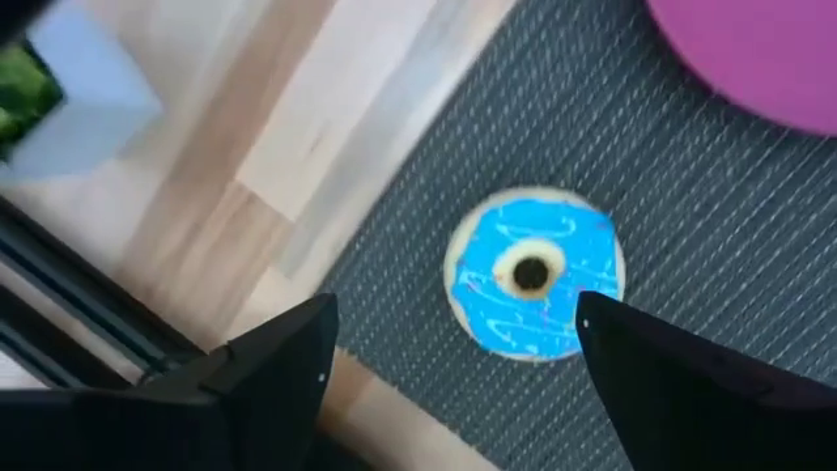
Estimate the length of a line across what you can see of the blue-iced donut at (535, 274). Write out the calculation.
True span ≈ 8.1 cm
Edge pixels: (476, 341), (586, 203)
Span in pixels = √((586 - 476)² + (341 - 203)²) = 176 px
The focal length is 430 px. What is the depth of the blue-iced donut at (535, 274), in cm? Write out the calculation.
Distance from the camera = focal length · true span / span in pixels = 430 · 8.1 / 176 = 19.8 cm
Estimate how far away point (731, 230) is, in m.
0.20
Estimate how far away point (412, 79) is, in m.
0.21
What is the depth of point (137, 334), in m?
0.25
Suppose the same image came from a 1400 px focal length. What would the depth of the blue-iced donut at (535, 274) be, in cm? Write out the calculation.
Distance from the camera = focal length · true span / span in pixels = 1400 · 8.1 / 176 = 64.4 cm
